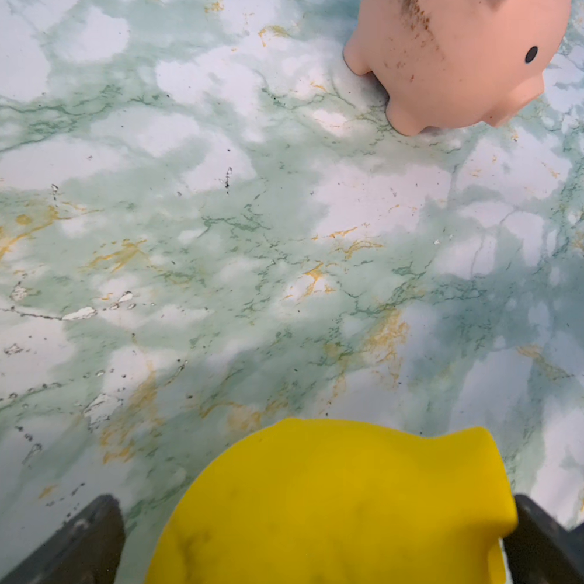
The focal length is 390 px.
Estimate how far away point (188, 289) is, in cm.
17.3
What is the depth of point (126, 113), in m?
0.19
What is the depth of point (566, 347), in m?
0.25
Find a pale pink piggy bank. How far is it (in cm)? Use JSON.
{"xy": [456, 38], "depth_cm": 19.5}
